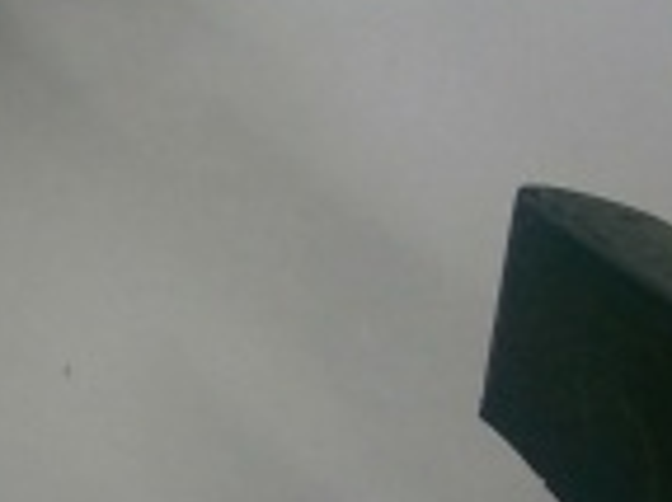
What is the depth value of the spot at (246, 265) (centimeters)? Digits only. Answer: 20
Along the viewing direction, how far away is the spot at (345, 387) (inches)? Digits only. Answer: 7
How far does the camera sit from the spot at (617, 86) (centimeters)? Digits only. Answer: 21
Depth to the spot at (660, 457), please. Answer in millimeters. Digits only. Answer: 87
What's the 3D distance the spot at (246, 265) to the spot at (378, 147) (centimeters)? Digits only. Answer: 4
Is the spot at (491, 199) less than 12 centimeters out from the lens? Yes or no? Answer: No.
